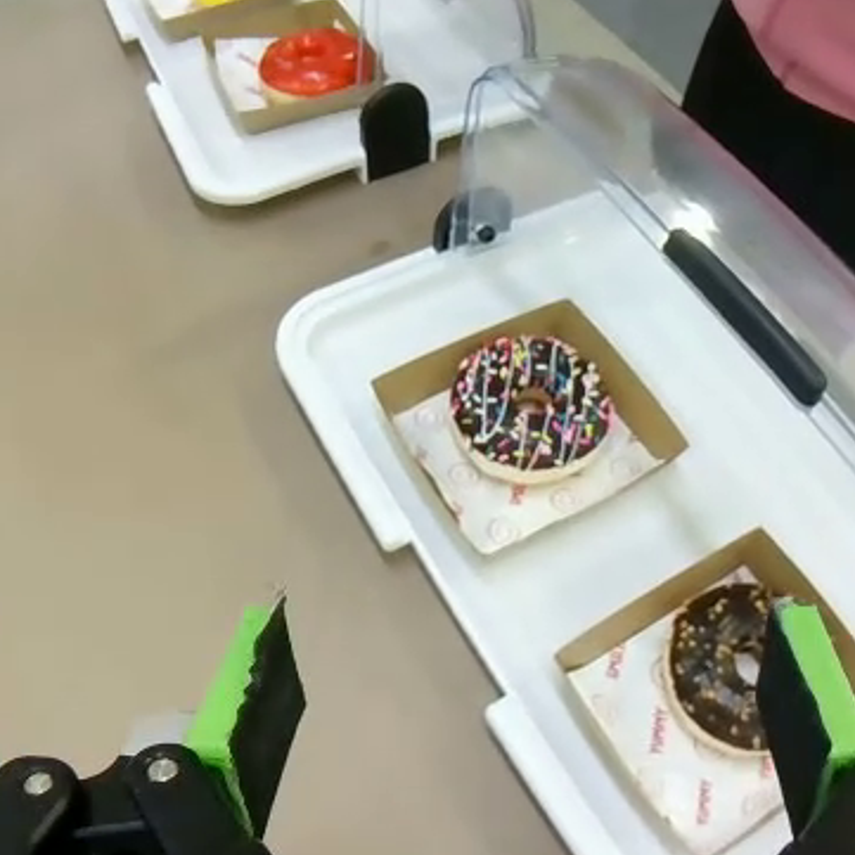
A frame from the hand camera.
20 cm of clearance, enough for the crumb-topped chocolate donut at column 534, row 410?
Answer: Yes.
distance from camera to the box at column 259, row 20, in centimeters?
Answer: 72.7 cm.
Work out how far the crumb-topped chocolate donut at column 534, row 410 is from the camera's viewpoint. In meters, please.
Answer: 0.492 m.
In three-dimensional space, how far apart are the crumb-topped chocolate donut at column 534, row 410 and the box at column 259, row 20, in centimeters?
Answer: 49.4 cm.
